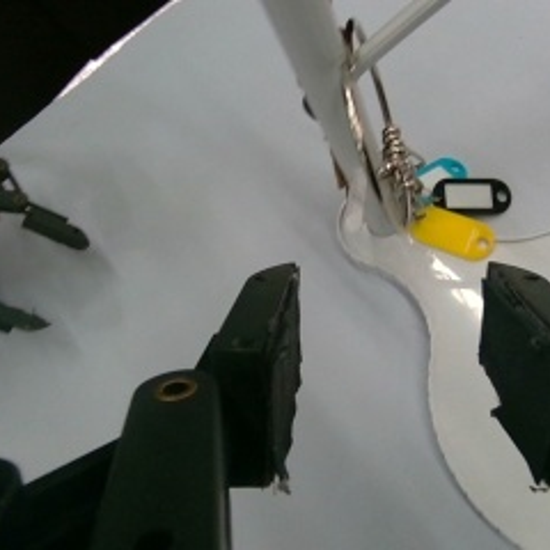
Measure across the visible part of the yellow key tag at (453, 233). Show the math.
Real span ~ 2.3 cm
Opposite edges: (447, 253), (460, 214)
Span in the image = sqrt((460 - 447)**2 + (253 - 214)**2) = 41 px
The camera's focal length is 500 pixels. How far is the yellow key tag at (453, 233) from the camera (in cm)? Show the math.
Distance = focal length * real span / span in the image = 500 * 2.3 / 41 = 28.0 cm
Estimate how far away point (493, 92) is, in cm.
31.8
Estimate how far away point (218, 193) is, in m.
0.345
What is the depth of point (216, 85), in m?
0.379
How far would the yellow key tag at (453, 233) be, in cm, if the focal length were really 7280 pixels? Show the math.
Distance = focal length * real span / span in the image = 7280 * 2.3 / 41 = 408.4 cm
